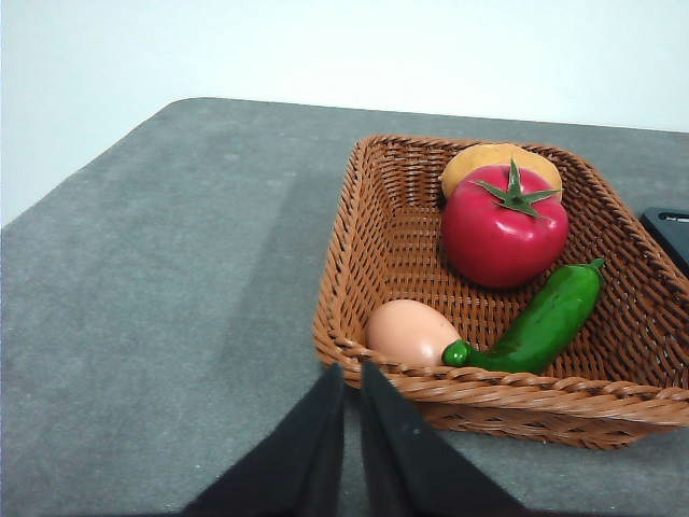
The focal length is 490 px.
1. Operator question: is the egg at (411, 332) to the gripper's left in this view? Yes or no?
No.
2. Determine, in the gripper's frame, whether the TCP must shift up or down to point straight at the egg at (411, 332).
down
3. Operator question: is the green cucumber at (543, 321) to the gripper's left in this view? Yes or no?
No.
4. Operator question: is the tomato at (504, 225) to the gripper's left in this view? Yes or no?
No.
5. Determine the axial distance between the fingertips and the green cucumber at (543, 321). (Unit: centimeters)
13.7
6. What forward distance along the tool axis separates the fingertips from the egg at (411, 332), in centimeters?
11.2
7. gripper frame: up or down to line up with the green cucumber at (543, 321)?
down
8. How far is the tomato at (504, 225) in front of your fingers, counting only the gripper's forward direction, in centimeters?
17.9
